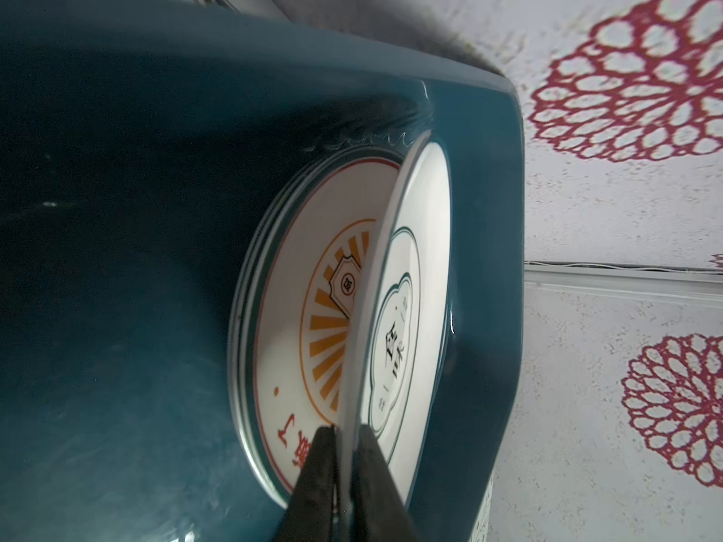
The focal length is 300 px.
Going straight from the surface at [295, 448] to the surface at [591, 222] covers 45 centimeters.
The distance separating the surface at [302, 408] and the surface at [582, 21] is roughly 23 centimeters.
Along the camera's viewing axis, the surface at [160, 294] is 10 centimeters out.
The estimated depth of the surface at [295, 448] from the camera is 13 centimeters.
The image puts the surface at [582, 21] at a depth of 16 centimeters.
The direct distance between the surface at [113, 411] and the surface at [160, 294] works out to 4 centimeters.
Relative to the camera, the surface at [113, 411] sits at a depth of 10 centimeters.
